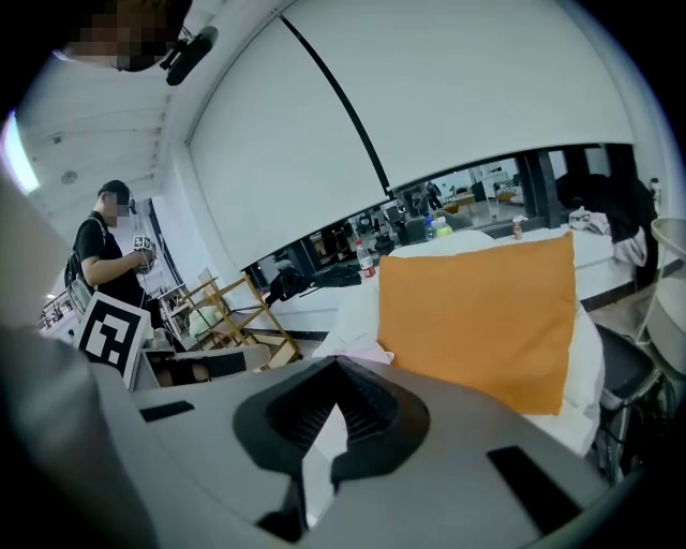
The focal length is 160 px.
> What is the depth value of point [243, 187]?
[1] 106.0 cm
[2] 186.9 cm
1
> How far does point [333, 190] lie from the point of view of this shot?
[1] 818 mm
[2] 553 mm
1
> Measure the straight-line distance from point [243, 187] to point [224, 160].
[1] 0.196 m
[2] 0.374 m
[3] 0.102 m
2
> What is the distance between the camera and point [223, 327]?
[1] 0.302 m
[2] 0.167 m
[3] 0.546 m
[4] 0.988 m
4
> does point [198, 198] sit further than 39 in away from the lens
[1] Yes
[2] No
1
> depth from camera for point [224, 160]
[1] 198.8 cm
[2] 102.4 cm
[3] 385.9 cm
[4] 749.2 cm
2
